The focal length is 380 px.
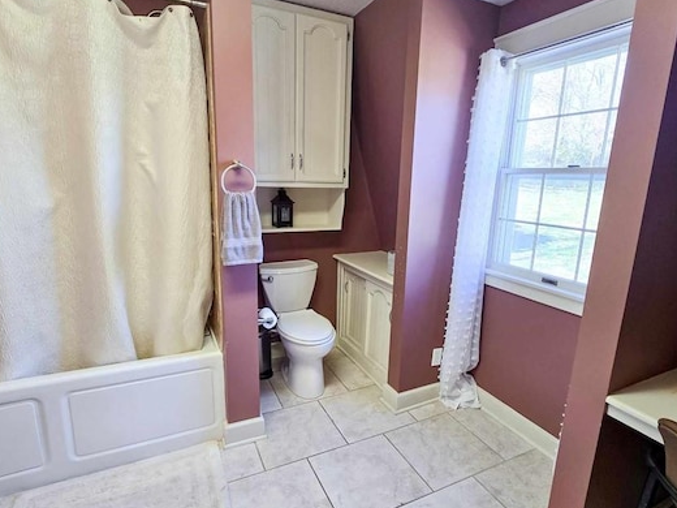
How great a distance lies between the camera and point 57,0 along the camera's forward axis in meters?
1.52

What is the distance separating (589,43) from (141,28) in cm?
193

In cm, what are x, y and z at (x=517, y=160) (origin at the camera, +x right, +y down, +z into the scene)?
(95, -49, 198)

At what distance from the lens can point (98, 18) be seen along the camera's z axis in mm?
1563

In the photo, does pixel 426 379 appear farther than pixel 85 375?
Yes

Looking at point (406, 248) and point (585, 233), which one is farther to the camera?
point (406, 248)

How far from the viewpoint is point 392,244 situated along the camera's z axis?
283 cm

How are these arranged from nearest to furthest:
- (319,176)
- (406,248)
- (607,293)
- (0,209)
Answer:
(607,293), (0,209), (406,248), (319,176)

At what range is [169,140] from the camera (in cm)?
173

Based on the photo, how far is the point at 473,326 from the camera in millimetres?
2177

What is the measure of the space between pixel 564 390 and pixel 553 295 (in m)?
0.46

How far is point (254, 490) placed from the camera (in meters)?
1.65

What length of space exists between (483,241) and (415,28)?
114 cm

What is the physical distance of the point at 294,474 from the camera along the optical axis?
1.74m

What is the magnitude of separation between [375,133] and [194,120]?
1204 mm

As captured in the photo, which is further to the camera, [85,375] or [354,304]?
[354,304]

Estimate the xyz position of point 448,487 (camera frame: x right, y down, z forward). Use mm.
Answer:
(493, 1046, 1673)

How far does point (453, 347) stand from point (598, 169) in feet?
3.78

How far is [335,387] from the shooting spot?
2.47 meters

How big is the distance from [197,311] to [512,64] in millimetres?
1991

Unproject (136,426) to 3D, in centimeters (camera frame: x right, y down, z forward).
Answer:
(-94, 81, 177)

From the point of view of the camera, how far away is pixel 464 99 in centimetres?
199

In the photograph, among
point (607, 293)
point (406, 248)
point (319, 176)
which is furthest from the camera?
point (319, 176)
